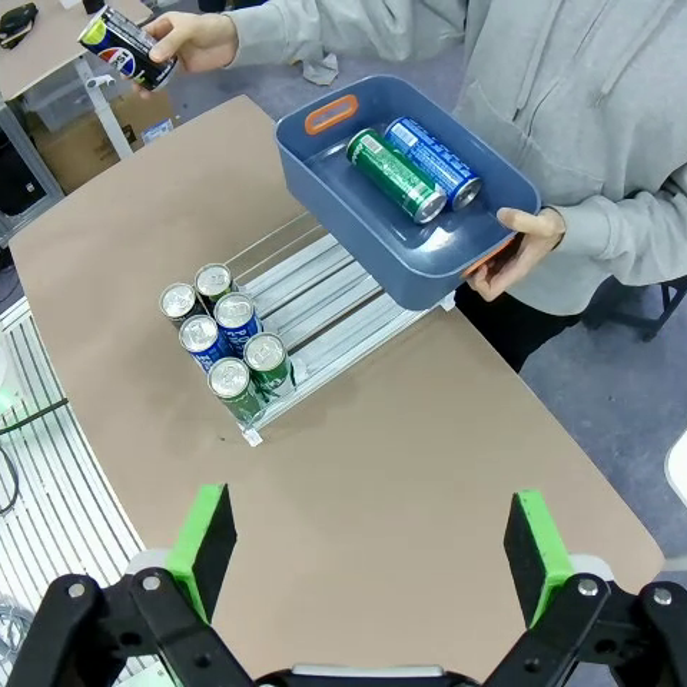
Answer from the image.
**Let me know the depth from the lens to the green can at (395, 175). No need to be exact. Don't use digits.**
five hundred eighty-seven millimetres

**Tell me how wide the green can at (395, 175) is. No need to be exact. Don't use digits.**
forty-seven millimetres

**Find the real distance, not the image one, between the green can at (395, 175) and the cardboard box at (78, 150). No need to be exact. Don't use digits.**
one thousand eight hundred twenty-five millimetres

